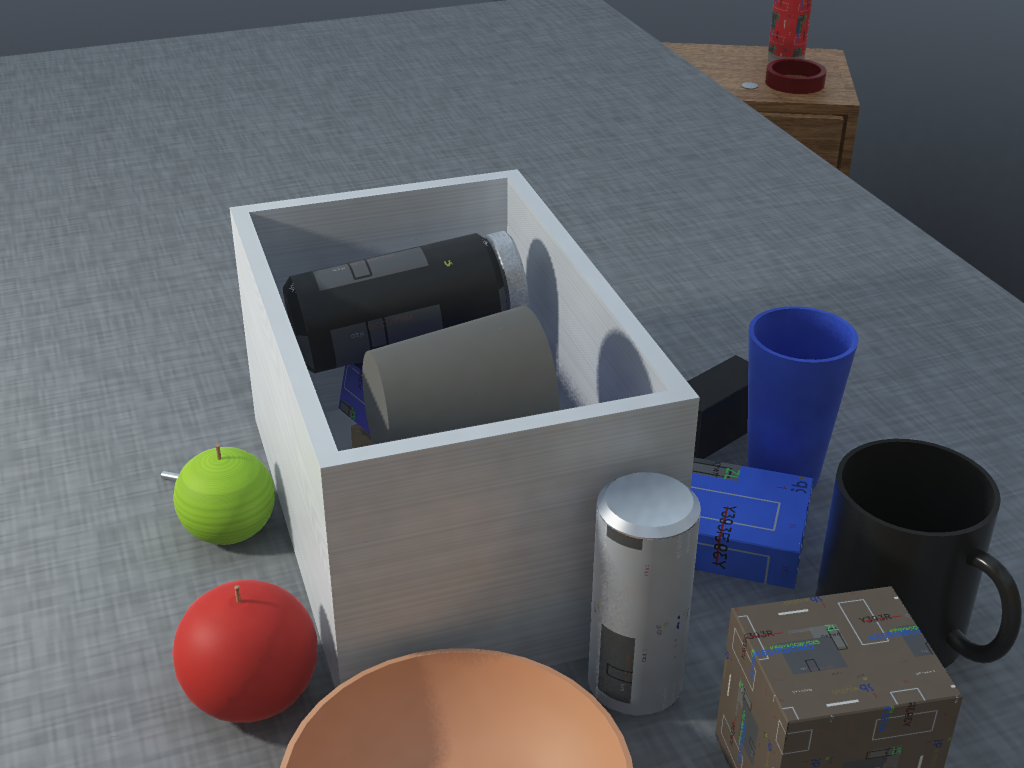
distance camera the spot at 674,589
Give it in centimetres. Return JSON.
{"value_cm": 68.8}
Compute the depth of the box at pixel 750,521 in camera coordinates. Give it in centimetres. Return JSON.
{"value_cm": 83.3}
So how far away from us is the spot at 734,722 in this picture (centimetres)? Return JSON.
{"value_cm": 69.0}
depth of the mug at pixel 918,558
Give it in centimetres. Return JSON.
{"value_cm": 71.6}
The spot at 428,330 is how far from the camera (centimetres)? Return JSON.
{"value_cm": 84.2}
